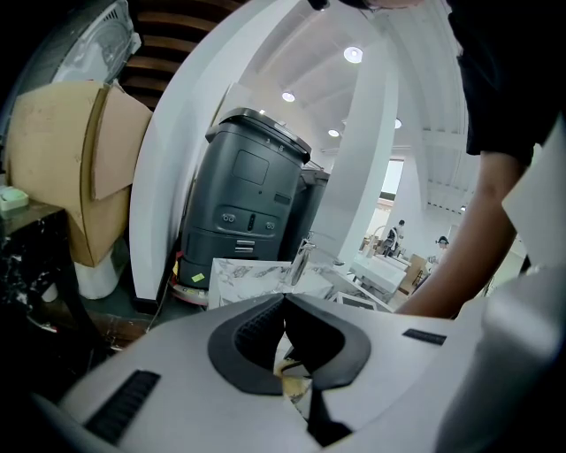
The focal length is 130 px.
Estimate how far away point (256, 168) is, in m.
0.580
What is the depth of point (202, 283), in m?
0.606
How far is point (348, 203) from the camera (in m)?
0.613
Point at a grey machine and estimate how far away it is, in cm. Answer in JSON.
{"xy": [240, 202], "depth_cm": 59.5}
